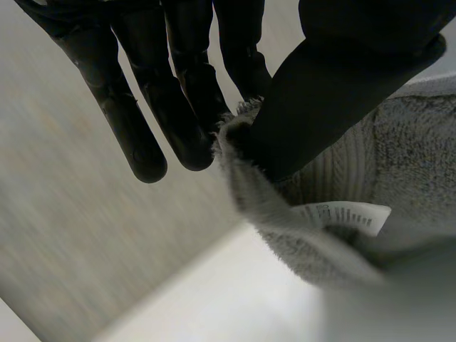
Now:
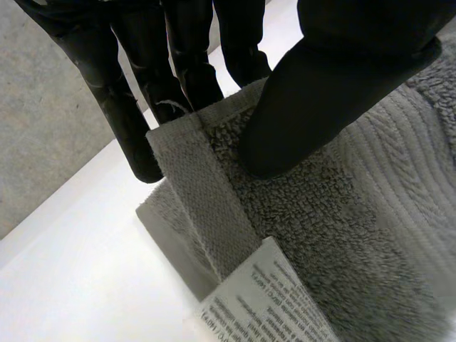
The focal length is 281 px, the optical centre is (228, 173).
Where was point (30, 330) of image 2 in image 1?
out of view
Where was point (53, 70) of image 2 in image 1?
[163, 193]
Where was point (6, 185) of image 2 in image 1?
[106, 290]
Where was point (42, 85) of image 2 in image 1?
[152, 205]
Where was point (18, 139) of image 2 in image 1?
[124, 250]
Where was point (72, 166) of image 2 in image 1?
[161, 278]
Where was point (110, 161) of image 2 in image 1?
[196, 283]
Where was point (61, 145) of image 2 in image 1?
[156, 258]
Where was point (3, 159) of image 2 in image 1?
[109, 266]
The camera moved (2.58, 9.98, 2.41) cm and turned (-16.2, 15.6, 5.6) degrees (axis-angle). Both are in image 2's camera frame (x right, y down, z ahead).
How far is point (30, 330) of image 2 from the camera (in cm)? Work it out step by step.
In image 1: out of view, so can't triangulate
Estimated depth: about 31.0 cm
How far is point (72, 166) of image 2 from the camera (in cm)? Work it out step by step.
In image 1: (161, 278)
Lens distortion: small
Corrected for the turn = (161, 278) rotated by (16.2, -15.6, -5.6) degrees = (88, 210)
Parallax in y = 210 - 166 = 44 px
Pixels from centre = 210 - 173 = 37 px
Depth = (focal length * move down - pixels from centre * move ahead) / parallax = (281 * 9.98 - 37 * 2.41) / 44 = (2804.38 - 89.17) / 44 = 2715.21 / 44 = 61.7 cm
